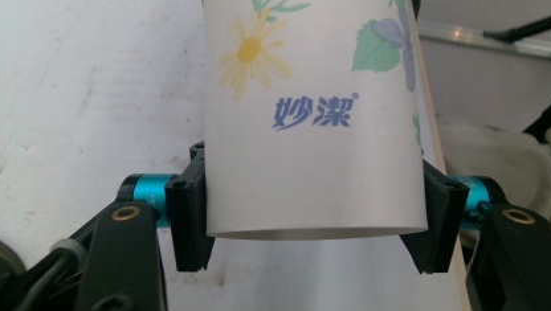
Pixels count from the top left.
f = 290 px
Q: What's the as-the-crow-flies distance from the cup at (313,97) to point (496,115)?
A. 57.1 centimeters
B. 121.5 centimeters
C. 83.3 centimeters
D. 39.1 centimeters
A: B
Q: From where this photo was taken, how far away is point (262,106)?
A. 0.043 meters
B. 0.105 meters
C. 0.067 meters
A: C
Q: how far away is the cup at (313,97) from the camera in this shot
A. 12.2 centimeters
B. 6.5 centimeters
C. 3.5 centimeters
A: B
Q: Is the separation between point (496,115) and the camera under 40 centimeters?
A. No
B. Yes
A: A
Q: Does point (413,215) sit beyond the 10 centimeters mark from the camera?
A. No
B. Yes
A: A
